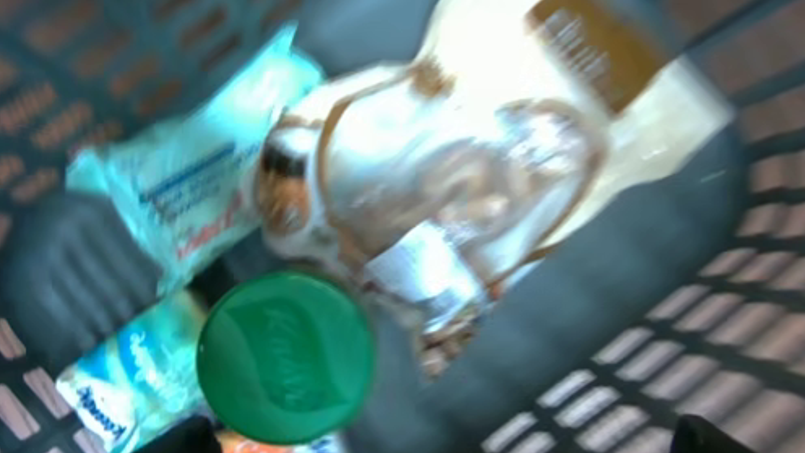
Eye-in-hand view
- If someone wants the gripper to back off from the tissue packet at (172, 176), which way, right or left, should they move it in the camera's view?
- Right.
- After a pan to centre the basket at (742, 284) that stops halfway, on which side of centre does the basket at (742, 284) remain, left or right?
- Right.
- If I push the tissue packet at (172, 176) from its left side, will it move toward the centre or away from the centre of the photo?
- Toward the centre.
